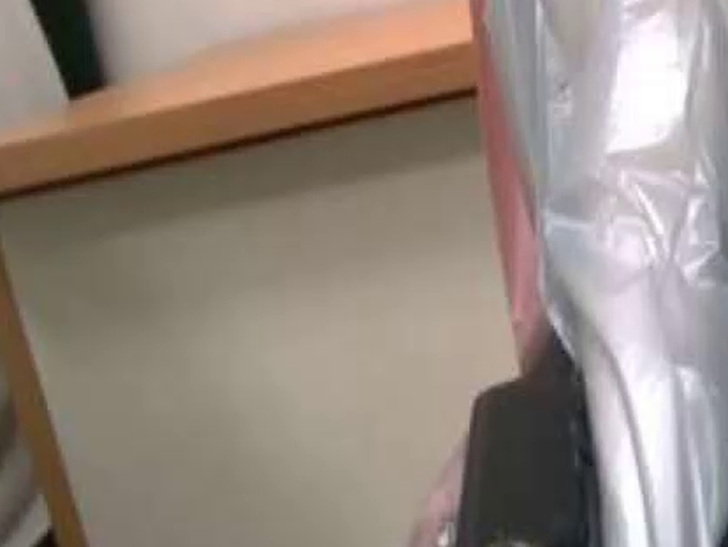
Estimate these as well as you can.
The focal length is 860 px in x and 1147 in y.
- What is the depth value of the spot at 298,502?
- 363 millimeters or so.
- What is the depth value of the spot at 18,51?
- 564 millimeters or so.
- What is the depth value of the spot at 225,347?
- 356 millimeters or so.
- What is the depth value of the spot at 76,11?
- 670 millimeters or so.
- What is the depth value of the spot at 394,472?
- 353 millimeters or so.
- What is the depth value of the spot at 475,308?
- 333 millimeters or so.
